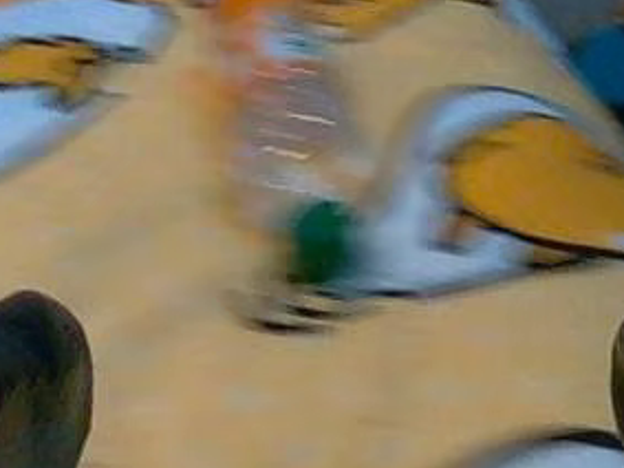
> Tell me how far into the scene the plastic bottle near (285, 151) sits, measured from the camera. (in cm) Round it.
Approximately 38cm
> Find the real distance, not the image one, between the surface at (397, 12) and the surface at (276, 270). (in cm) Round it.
Approximately 27cm
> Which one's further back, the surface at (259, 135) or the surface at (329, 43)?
The surface at (329, 43)
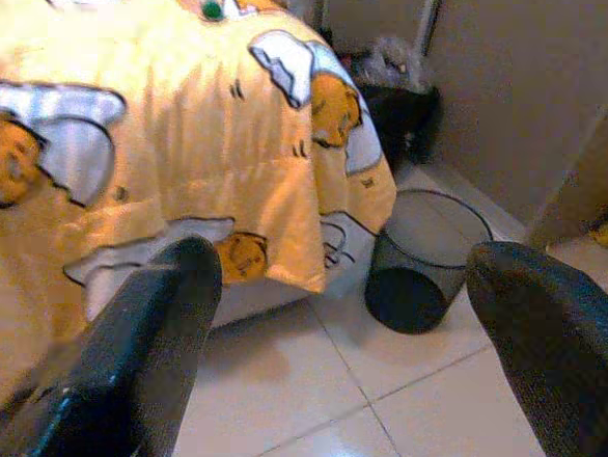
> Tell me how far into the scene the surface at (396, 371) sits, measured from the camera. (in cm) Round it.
Approximately 87cm
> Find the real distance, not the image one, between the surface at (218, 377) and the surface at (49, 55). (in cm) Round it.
Approximately 61cm
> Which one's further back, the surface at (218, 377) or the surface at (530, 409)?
The surface at (218, 377)
